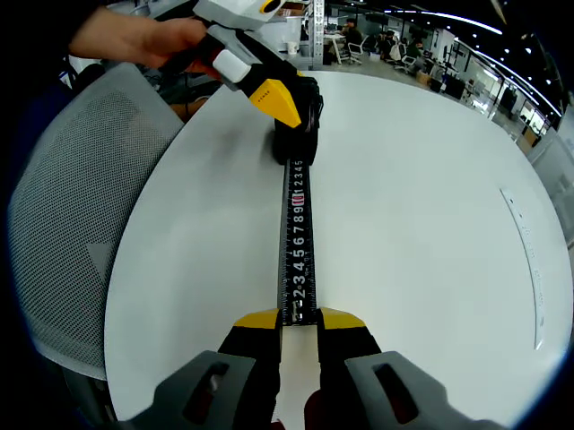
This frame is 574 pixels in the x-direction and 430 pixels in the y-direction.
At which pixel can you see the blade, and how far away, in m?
(298,243), 0.138 m

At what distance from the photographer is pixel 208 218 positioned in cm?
17.2

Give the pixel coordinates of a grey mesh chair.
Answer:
[82, 179]

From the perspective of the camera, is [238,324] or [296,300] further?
[296,300]

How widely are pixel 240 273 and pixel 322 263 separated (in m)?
0.07

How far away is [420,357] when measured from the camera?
98 mm

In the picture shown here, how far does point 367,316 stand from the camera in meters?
0.12

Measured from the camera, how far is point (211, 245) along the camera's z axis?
0.16 m

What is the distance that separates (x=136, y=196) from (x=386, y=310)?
0.34 meters

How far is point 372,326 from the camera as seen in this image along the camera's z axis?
11.8 cm

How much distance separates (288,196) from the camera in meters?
0.16

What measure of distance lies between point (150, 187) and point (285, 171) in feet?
0.62

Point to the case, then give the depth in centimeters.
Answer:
(294,148), 18.1 centimeters

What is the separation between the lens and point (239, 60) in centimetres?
10.9

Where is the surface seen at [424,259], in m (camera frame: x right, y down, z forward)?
(0.118, 0.036, 0.142)

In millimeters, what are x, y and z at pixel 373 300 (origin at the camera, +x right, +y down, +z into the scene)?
(61, 63, 129)

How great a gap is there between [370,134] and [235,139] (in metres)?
0.19

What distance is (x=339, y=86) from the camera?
0.34m

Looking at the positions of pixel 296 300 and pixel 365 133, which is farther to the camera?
pixel 365 133

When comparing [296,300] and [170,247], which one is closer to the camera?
[296,300]
